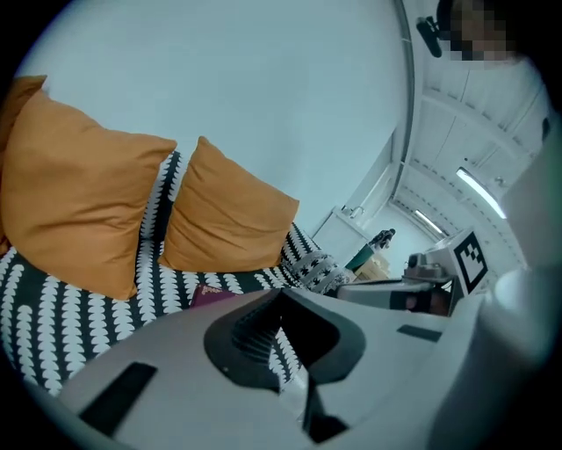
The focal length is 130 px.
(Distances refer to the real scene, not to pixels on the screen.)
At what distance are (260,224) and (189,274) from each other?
294 mm

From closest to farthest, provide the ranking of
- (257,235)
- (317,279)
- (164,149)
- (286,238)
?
(164,149) < (257,235) < (317,279) < (286,238)

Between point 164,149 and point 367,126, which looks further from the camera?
point 367,126

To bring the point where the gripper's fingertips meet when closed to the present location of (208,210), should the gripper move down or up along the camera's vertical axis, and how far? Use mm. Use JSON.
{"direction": "up", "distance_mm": 93}

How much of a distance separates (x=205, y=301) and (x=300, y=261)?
467mm

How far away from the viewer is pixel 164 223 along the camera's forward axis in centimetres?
36.8

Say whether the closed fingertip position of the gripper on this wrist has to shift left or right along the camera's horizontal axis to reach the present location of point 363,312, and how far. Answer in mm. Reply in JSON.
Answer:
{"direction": "right", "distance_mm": 39}

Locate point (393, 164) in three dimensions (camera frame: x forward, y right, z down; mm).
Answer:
(2345, 2682, -1400)

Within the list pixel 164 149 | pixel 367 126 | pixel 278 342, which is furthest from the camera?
pixel 367 126

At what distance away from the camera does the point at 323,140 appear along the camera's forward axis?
0.709 meters

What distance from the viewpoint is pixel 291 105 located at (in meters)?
0.470

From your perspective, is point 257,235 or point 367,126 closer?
point 257,235

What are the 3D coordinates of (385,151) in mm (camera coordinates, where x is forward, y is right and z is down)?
(1834, 1954, -1335)

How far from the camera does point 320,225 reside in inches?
58.46

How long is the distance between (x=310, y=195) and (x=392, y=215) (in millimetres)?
5327

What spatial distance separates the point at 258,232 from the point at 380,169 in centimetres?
296.9

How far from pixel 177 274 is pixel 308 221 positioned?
112.2 centimetres

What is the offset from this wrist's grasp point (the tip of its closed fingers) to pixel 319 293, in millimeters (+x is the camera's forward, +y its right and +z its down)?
(451, 181, 263)

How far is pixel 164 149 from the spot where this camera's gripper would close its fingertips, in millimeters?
325

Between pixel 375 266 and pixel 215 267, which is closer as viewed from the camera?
pixel 215 267

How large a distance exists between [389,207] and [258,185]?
5.936 m

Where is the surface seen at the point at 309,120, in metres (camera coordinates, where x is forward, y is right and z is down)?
(0.571, 0.160, -0.537)

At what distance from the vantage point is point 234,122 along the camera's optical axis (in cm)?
41.0

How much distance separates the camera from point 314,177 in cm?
89.7

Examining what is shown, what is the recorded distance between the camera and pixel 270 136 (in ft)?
1.740

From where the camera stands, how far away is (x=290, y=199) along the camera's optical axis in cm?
64.5

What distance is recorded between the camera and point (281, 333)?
1.171 feet
